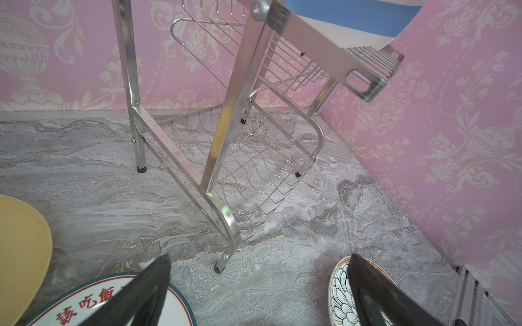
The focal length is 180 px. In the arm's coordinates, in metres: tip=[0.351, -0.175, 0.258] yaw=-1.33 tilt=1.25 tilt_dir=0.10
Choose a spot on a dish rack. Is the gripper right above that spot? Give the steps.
Dish rack: pixel (236, 169)
Going straight down, the gripper lands at: (192, 315)
Offset right in the picture: about 0.046 m
Offset up in the picture: about 0.268 m
Picture right, in the arm's axes = (cos(yaw), sin(yaw)) = (cos(-1.33), sin(-1.33)) = (0.238, -0.971)
Picture up, in the arm's axes = (-sin(yaw), cos(yaw)) = (0.971, 0.238)
Move = offset right * picture right + offset up * picture up = 0.046 * (0.238, -0.971) + 0.268 * (0.971, 0.238) = (0.271, 0.019) m
New position = tip + move = (0.351, -0.175) + (0.271, 0.019) = (0.622, -0.156) m
Distance to move = sqrt(0.271^2 + 0.019^2) = 0.272 m
Lined up (within 0.02 m)? 0.272 >= 0.02, so no
